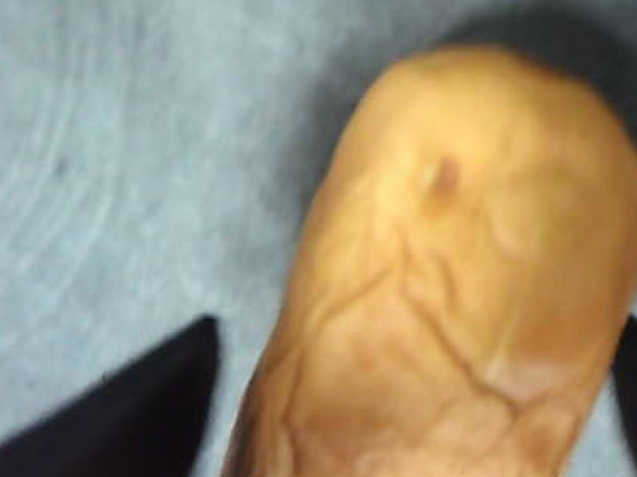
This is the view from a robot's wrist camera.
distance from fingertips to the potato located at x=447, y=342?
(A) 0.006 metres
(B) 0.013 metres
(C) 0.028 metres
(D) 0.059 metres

C

